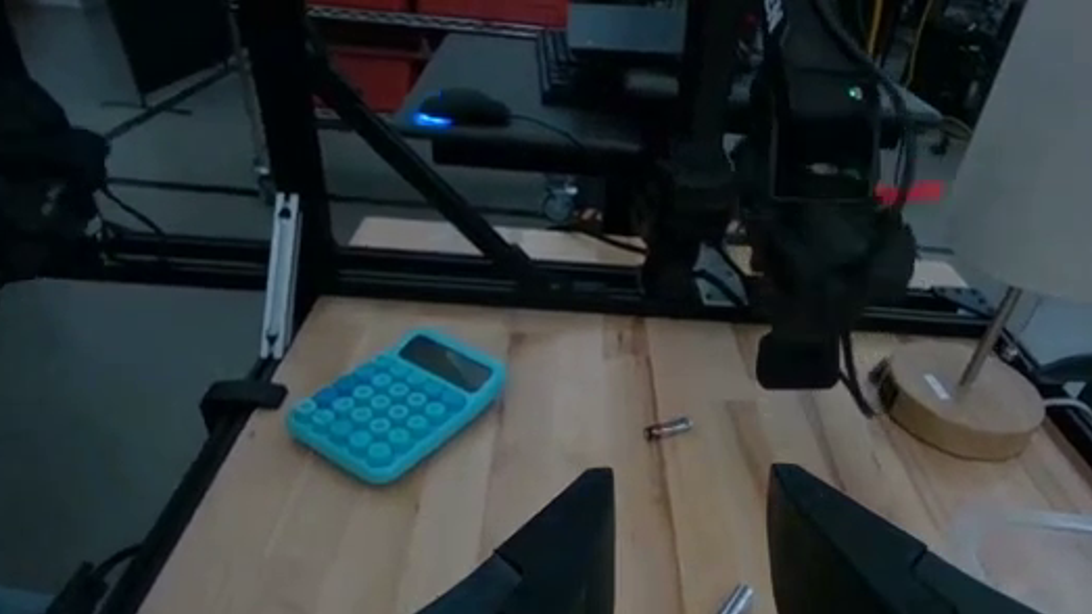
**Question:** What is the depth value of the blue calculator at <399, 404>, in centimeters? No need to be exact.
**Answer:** 54 centimeters

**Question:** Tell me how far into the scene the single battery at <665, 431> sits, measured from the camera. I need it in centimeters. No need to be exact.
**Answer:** 57 centimeters

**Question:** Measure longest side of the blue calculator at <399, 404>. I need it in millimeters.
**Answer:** 160 millimeters

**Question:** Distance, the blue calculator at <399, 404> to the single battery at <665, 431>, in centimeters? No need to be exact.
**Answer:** 22 centimeters

